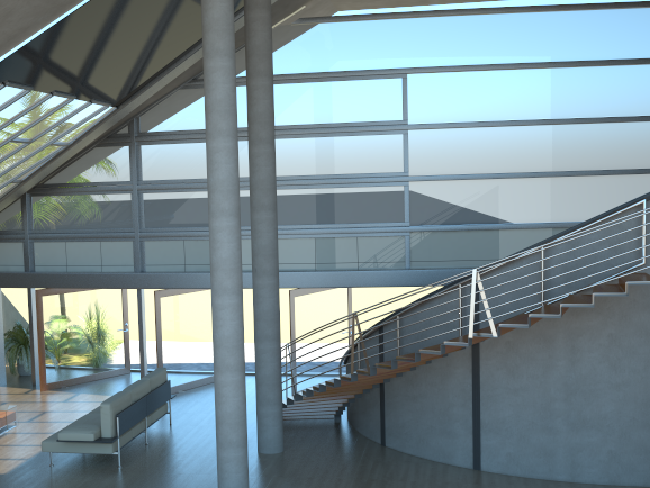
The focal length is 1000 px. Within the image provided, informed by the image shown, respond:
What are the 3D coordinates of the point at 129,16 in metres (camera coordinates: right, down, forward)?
(-2.54, -2.97, 12.93)

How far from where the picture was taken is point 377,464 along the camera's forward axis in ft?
44.3

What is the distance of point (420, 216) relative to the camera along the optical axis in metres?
17.7

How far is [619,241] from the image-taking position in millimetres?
12327

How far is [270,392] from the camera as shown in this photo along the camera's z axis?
14071mm

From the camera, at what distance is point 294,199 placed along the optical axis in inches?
705

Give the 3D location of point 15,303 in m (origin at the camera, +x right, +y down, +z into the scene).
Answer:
(-10.86, 2.06, 34.23)

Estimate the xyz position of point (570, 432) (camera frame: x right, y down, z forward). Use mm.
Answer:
(3046, 2348, 12622)

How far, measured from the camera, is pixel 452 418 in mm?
13412

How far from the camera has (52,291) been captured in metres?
18.9

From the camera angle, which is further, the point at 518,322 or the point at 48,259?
the point at 48,259

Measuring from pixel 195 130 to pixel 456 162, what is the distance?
470cm

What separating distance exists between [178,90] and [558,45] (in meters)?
6.70

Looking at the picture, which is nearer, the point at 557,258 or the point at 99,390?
the point at 557,258

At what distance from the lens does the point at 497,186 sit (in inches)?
696

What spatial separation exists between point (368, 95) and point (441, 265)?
326 centimetres

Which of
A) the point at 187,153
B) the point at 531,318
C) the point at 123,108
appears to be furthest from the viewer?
the point at 187,153

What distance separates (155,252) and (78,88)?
4.57 m

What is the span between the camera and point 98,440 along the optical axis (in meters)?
13.3

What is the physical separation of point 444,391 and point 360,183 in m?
5.35

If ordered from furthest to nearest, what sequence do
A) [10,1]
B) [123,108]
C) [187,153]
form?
[187,153], [123,108], [10,1]

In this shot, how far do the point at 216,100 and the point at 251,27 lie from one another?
261cm
